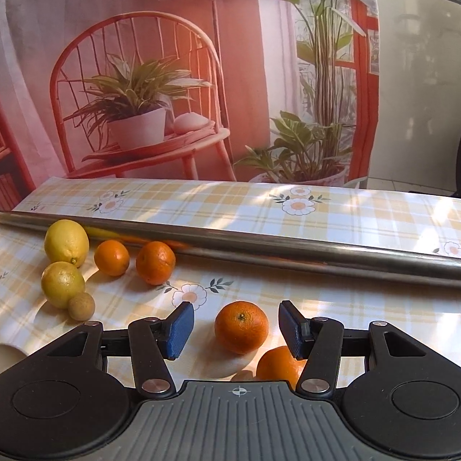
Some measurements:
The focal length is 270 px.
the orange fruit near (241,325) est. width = 4 centimetres.
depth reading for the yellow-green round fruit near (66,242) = 25 centimetres.
